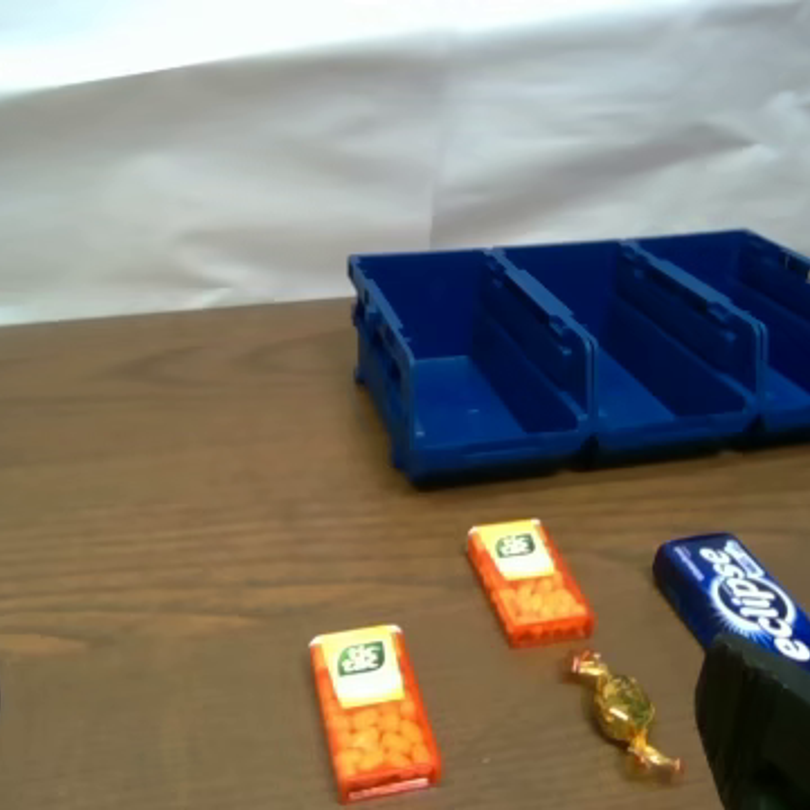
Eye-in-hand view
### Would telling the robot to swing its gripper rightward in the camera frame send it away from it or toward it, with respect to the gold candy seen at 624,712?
Toward it.

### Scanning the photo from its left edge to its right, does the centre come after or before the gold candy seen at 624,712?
Before.

